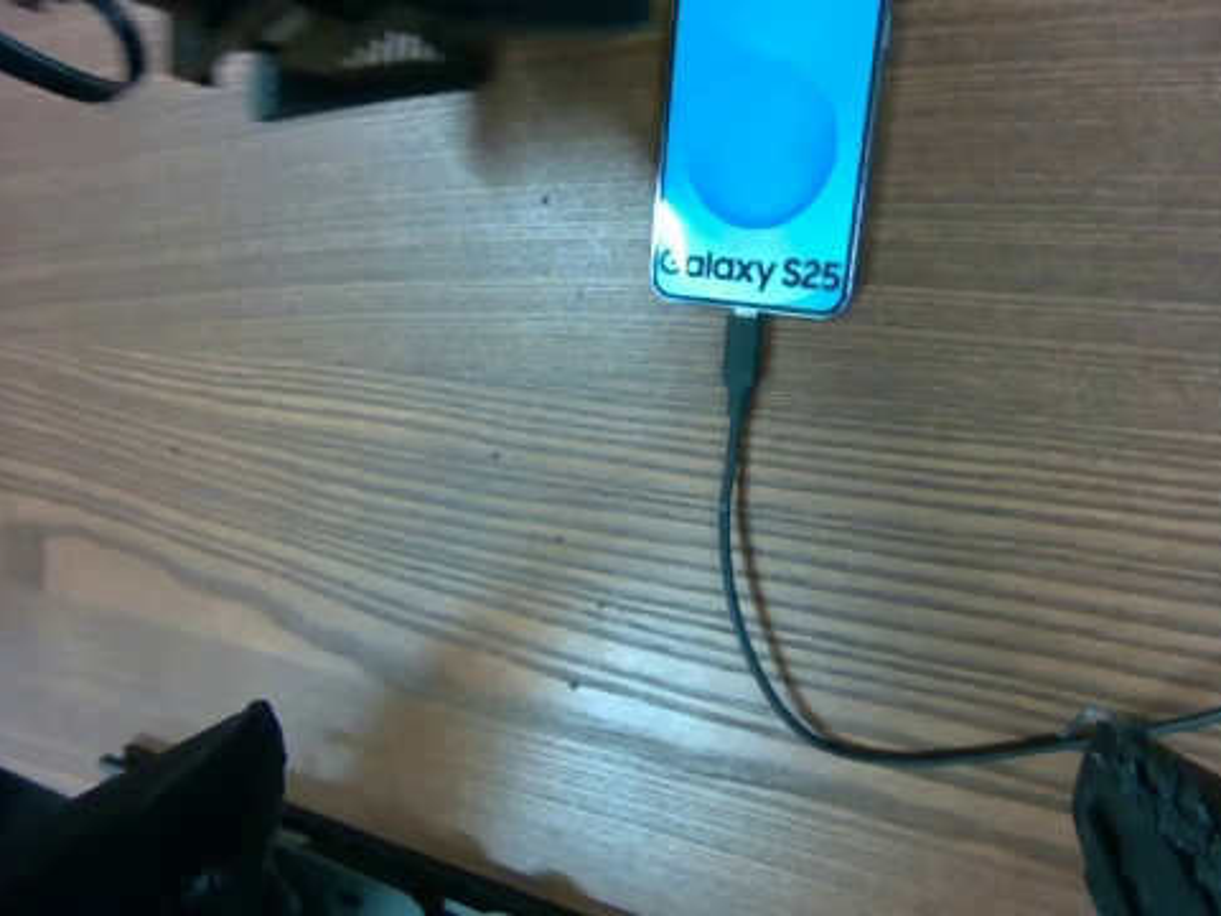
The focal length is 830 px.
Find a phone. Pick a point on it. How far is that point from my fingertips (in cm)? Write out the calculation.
Where the fingertips would meet: at (679, 759), depth ≈ 9.5 cm
Phone: at (777, 59), depth ≈ 25.3 cm
Ahead = object depth - fingertip depth = 25.3 - 9.5 = 15.8 cm
Right of the fingertips ≈ 3.0 cm
Down from the fingertips ≈ -15.7 cm
Distance = √(ahead² + right² + down²) = √(15.8² + 3.0² + (-15.7)²) = 22.5 cm
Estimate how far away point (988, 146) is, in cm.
24.0
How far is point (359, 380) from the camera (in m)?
0.356
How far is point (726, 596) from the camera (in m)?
0.299
